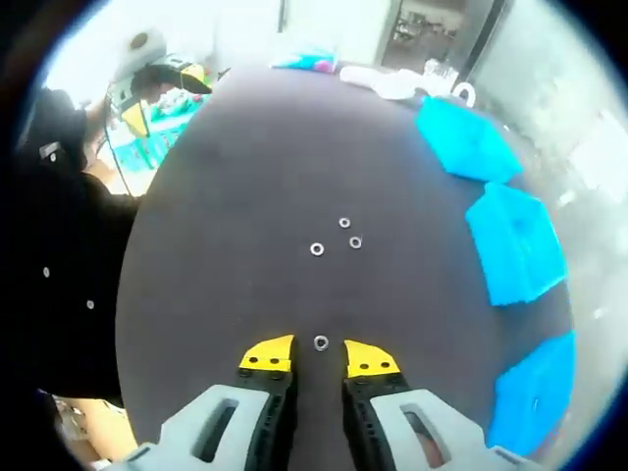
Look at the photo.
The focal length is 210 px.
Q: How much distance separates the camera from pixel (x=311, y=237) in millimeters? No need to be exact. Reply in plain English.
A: Approximately 160mm.
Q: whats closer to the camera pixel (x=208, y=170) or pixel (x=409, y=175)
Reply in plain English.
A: Closer: pixel (x=208, y=170)
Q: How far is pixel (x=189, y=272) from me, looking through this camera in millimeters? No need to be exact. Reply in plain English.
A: 135mm from the camera.
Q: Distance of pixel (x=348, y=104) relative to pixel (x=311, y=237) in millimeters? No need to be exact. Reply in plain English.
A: They're about 229mm apart.
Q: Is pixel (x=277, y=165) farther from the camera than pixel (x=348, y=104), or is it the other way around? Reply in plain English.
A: Pixel (x=348, y=104) is farther.
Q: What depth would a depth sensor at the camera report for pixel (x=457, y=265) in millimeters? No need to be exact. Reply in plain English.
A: Maybe 167mm.
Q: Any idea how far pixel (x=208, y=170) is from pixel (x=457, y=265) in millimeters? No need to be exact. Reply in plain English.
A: Roughly 260mm.
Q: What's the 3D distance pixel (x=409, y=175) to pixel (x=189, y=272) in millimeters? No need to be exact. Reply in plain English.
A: Roughly 230mm.
